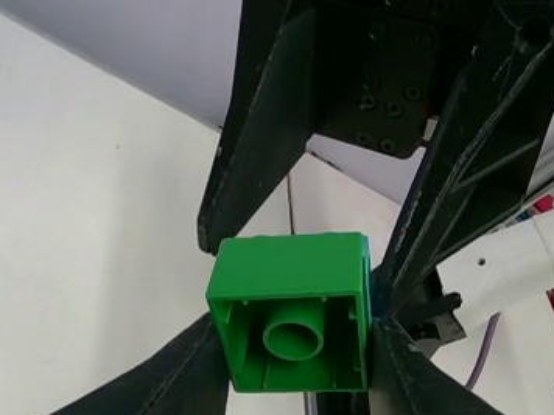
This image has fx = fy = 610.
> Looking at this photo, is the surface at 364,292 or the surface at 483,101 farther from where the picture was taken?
the surface at 483,101
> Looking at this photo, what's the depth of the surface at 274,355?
about 13.1 cm
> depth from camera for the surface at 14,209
about 46.0 cm
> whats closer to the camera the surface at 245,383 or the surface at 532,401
the surface at 245,383
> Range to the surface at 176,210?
about 56.9 cm
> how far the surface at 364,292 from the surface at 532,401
about 75.3 cm
